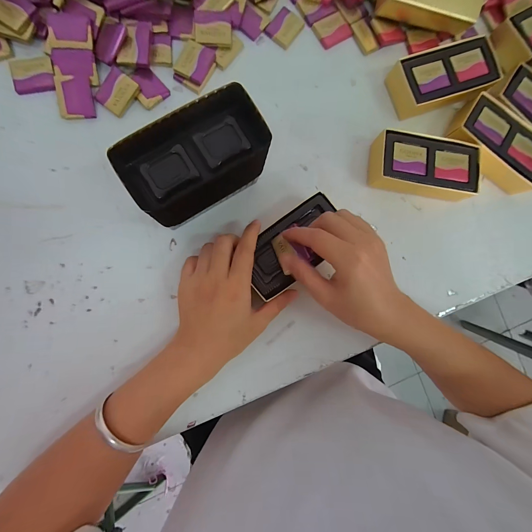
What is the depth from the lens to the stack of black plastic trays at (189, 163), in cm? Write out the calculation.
Edges: (129, 193), (263, 117)
Real span across the line of sight ≈ 14.2 cm
Span in pixels = √((263 - 129)² + (193 - 117)²) = 154 px
Focal length ≈ 270 px
Distance = focal length × real span / span in pixels = 270 × 14.2 / 154 = 24.9 cm
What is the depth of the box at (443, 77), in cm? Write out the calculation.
Edges: (388, 93), (496, 58)
Real span across the line of sight ≈ 13.3 cm
Span in pixels = √((496 - 388)² + (93 - 58)²) = 114 px
Distance = focal length × real span / span in pixels = 270 × 13.3 / 114 = 31.5 cm
